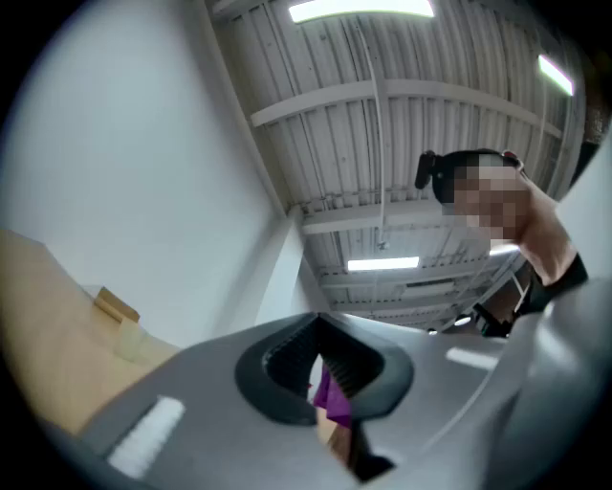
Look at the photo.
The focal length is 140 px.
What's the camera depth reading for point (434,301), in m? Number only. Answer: 2.94
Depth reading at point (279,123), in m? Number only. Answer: 1.36
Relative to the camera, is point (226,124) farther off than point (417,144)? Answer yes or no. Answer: No
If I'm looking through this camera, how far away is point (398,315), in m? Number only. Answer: 3.56
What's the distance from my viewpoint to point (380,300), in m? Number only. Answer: 3.52
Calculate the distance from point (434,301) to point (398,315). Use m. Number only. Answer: 1.10
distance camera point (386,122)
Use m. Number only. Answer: 1.18
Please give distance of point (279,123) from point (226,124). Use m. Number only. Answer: 0.63
